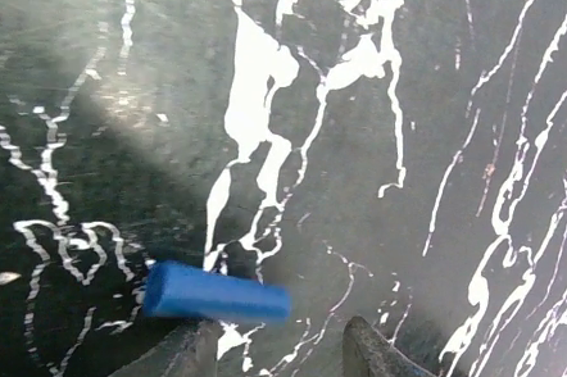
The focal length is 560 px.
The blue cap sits 1.2 in from the gripper's fingertips.
